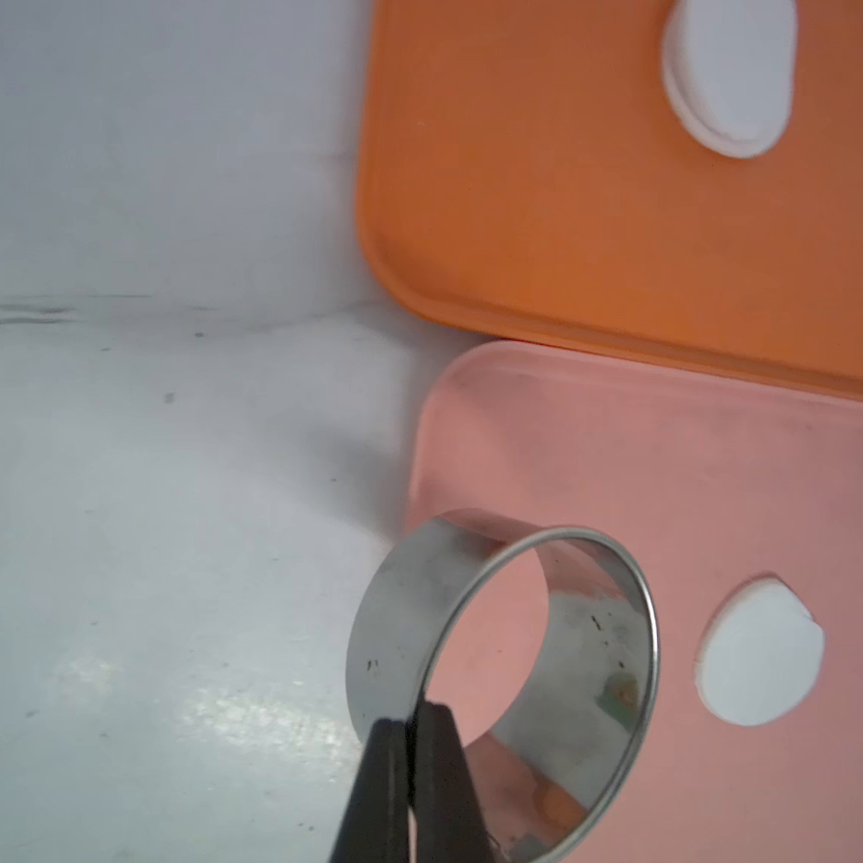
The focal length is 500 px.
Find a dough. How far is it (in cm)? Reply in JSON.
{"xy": [760, 659], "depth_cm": 23.7}
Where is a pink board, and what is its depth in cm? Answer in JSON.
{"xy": [734, 478], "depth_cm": 22.7}
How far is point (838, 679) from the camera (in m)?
0.25
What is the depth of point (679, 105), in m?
0.20
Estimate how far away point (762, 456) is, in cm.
22.9
